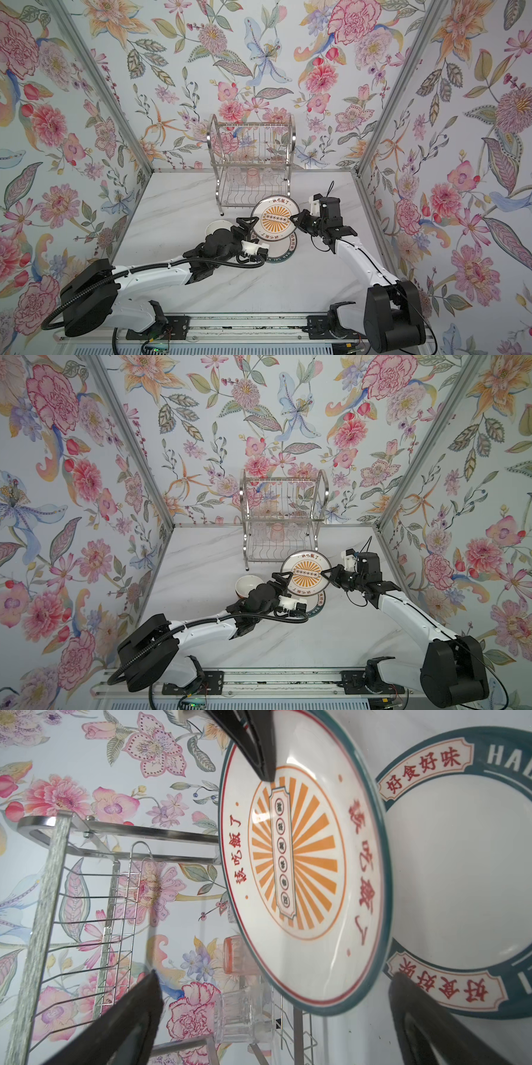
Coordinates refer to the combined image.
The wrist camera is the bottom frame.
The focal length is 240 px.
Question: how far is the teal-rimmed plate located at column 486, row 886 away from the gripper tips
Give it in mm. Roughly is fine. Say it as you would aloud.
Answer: One hundred sixty-nine millimetres

